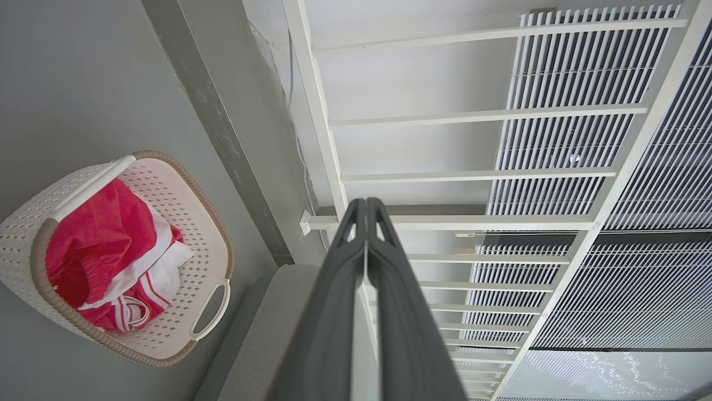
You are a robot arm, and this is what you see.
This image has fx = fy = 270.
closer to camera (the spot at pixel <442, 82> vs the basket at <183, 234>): The basket at <183, 234>
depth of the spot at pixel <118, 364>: 414 mm
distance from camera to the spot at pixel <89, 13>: 387 mm
